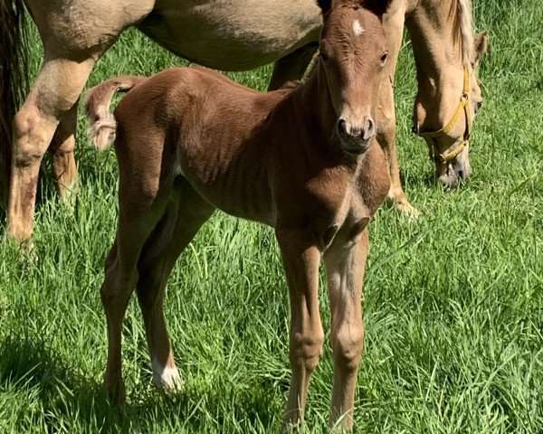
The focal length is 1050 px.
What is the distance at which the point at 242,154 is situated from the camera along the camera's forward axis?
3.49 meters

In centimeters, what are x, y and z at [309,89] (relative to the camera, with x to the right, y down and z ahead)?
(12, -40, 328)

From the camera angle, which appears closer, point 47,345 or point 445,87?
point 47,345

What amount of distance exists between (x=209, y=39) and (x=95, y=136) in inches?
63.7

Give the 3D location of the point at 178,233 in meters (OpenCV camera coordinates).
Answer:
(-0.35, 0.06, 3.92)

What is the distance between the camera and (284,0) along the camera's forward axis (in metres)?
5.16

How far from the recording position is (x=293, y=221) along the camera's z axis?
3145 mm

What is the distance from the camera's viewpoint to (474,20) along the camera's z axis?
958 cm

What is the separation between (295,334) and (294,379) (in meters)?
0.14

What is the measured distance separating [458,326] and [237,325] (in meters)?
0.83

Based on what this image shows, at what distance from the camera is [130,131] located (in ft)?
12.1

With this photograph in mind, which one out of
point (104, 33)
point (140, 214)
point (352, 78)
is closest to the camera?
point (352, 78)

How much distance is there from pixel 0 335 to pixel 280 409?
1.14m

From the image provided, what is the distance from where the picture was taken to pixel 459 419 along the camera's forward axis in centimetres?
314

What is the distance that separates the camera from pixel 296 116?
329 cm

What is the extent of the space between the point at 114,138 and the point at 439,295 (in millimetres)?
1400

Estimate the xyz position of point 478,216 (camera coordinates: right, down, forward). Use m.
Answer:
(1.04, 0.00, 5.27)

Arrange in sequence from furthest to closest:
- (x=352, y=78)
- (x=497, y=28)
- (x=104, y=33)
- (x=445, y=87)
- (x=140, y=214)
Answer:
(x=497, y=28), (x=445, y=87), (x=104, y=33), (x=140, y=214), (x=352, y=78)

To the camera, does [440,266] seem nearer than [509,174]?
Yes

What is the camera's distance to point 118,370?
359 cm

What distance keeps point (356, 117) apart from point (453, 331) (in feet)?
4.01

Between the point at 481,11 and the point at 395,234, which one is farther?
the point at 481,11

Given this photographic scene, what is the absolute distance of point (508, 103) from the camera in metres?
8.28
